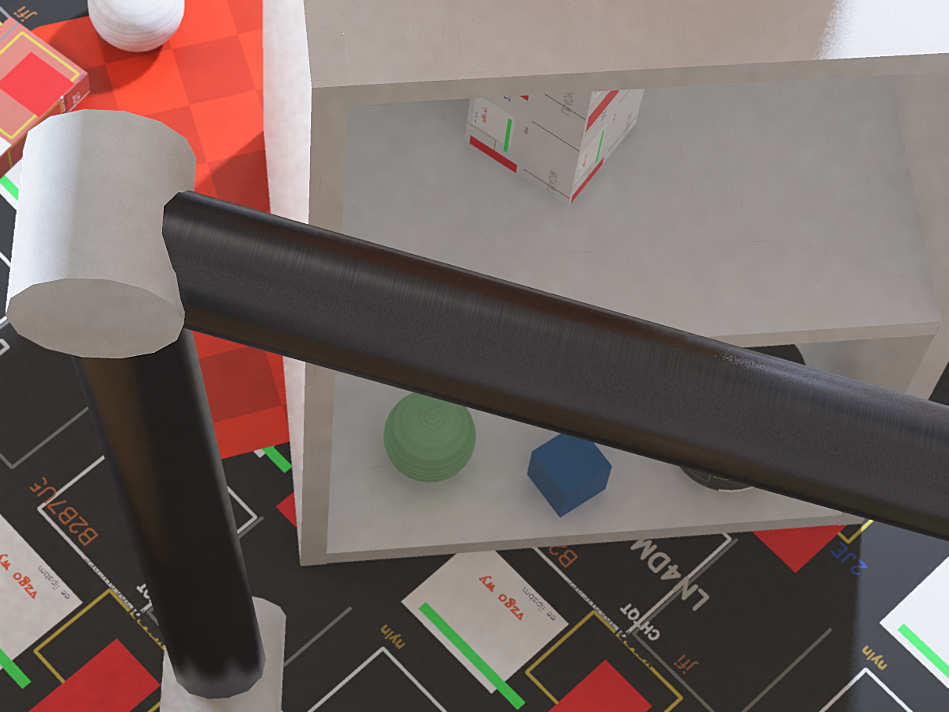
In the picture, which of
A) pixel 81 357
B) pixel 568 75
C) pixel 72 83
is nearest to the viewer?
pixel 81 357

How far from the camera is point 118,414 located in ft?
3.315

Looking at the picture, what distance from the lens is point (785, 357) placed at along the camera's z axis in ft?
5.002

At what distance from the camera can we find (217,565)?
3.834 feet

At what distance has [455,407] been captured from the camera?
155.2 centimetres

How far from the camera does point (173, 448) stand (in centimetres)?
104.6

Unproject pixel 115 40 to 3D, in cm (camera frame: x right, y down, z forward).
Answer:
(-23.7, -20.9, 169.3)

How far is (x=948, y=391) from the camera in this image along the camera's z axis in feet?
5.435

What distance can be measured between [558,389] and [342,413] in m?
0.690

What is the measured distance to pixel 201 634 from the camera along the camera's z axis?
123.4 centimetres

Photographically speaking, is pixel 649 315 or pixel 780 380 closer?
pixel 780 380

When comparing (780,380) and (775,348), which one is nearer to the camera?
(780,380)

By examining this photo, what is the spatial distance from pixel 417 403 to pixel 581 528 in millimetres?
131

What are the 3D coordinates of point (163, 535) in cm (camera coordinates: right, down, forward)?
(-13.6, 7.8, 112.0)

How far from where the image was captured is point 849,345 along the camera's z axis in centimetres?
154.9

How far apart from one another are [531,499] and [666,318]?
27.0cm

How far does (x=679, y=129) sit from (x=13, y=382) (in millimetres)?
478

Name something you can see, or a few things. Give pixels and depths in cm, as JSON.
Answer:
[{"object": "ball", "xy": [429, 437], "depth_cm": 153.9}]
